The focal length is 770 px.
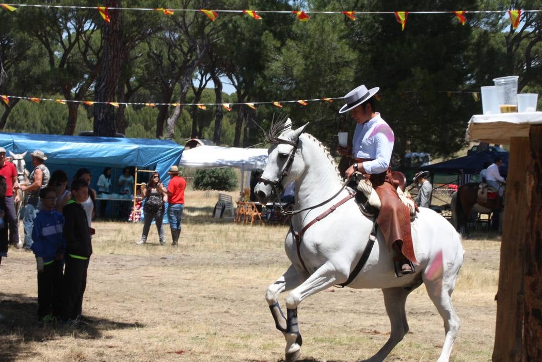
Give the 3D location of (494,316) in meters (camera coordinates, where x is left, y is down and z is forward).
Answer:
(-2.97, 1.81, 10.23)

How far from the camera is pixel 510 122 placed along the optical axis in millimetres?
4150

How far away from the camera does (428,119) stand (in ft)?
81.5

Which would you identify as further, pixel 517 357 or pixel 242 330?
pixel 242 330

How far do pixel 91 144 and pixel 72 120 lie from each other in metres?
18.4

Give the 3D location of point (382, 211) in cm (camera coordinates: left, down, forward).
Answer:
(-98, 27, 676)

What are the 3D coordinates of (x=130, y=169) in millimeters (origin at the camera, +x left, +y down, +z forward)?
(4536, -358, 24593)

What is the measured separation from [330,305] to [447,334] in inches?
148

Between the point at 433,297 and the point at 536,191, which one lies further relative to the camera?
the point at 433,297

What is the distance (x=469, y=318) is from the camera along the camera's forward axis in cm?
1003

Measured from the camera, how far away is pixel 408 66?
81.1 ft

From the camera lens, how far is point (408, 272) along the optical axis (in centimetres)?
683

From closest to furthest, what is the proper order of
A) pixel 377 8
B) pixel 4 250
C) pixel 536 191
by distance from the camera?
pixel 536 191
pixel 4 250
pixel 377 8

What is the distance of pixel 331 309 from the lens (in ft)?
34.3

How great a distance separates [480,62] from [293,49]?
627 centimetres

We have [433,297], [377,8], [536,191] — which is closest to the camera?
[536,191]

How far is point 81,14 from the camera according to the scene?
39296mm

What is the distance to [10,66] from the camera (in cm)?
4487

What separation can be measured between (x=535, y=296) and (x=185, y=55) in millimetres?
42371

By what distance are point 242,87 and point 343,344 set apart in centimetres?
3370

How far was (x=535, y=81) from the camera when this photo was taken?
136 ft

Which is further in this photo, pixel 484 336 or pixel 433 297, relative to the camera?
pixel 484 336

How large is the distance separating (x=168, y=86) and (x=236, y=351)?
42.5 metres
